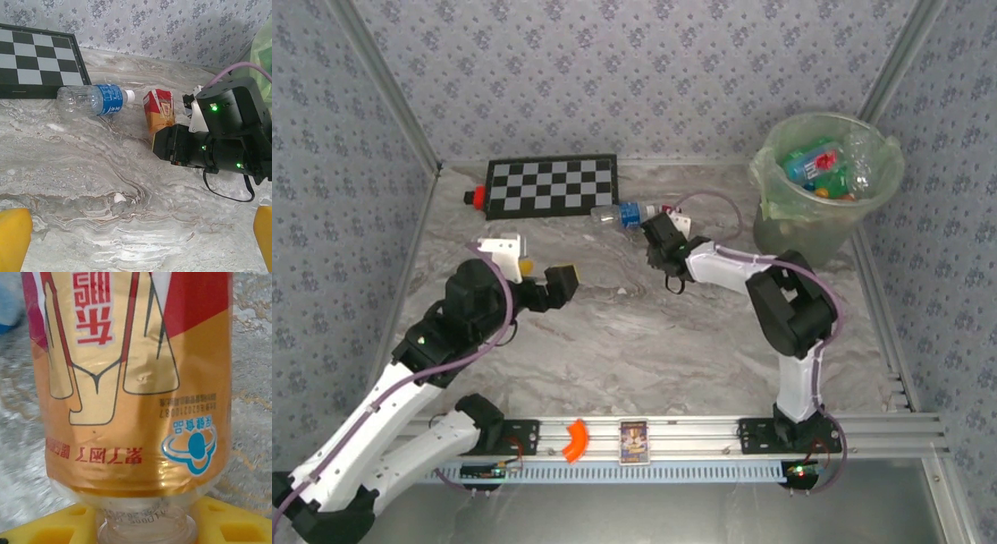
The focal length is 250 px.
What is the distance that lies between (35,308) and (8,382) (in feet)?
0.308

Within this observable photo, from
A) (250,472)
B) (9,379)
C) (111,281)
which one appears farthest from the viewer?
(9,379)

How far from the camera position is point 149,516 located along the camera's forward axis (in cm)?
7.0

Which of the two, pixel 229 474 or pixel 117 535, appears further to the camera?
pixel 229 474

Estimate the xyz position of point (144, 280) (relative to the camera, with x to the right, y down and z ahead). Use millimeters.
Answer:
(2, -31, 63)

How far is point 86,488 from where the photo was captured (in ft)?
0.223

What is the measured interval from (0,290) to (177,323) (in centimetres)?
10.7

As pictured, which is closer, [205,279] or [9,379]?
[205,279]

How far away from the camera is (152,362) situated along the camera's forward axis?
65mm

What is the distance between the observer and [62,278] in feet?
0.209

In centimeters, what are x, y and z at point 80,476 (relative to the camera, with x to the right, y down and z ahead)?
(-1.5, 1.9, 6.8)

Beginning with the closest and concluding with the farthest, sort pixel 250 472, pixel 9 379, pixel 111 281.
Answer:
pixel 111 281
pixel 250 472
pixel 9 379

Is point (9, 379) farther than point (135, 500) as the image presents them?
Yes

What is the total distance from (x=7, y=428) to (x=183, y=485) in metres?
0.116

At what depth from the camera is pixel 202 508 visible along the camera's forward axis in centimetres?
7.9

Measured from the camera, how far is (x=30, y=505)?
134mm

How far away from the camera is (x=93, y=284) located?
63 mm

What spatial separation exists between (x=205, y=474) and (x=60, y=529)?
4.4 centimetres

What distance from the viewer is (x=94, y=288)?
6.4 cm

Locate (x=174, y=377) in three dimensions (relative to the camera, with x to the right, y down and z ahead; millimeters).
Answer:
(10, -8, 66)

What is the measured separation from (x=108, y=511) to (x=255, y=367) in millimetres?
100

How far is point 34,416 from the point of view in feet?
0.473
